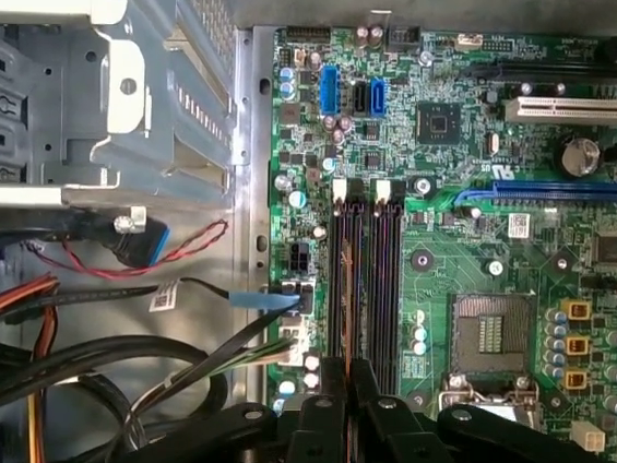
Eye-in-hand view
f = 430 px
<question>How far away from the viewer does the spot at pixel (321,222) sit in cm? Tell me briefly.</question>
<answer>It's 22.5 cm away.</answer>
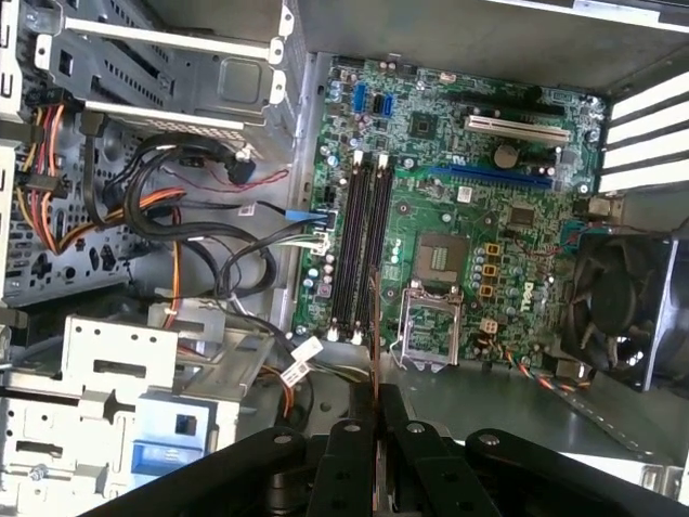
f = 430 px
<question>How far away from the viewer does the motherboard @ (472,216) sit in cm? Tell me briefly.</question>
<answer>It's 37.3 cm away.</answer>
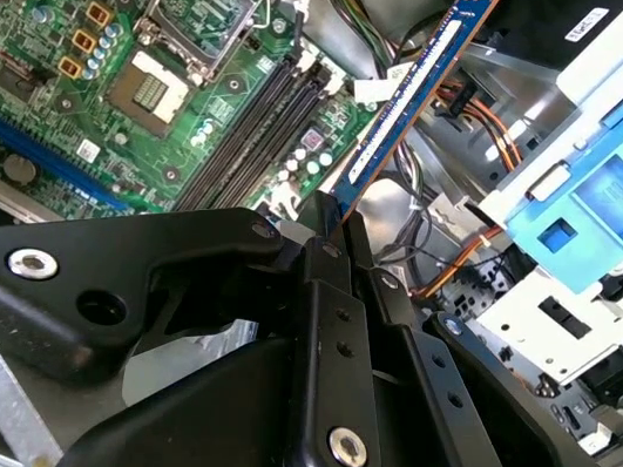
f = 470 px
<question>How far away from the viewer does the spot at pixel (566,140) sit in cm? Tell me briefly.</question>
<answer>It's 15.5 cm away.</answer>
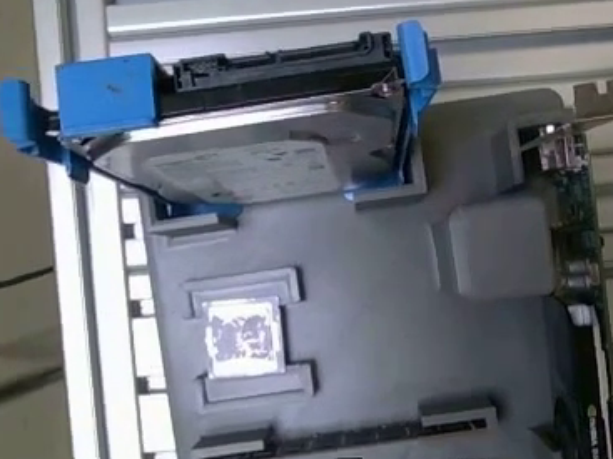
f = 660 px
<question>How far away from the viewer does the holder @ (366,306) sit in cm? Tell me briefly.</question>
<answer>It's 32.6 cm away.</answer>
